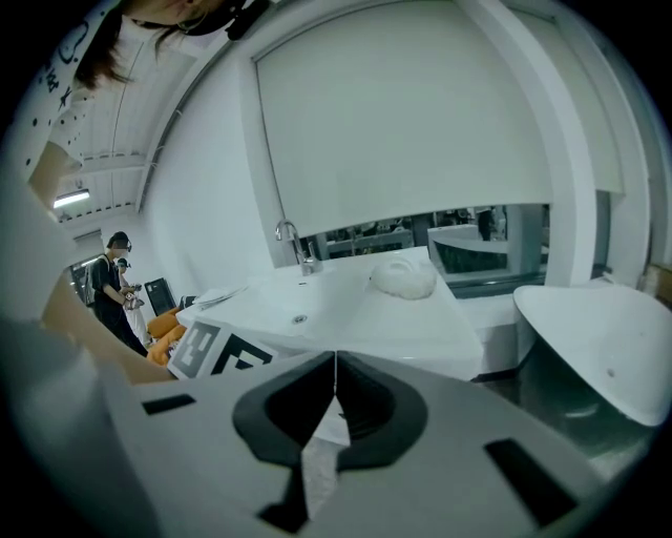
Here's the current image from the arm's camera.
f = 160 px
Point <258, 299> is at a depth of 66.7 centimeters.
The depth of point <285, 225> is 59.0 centimeters.
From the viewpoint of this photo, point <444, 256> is 134.9 centimeters away.
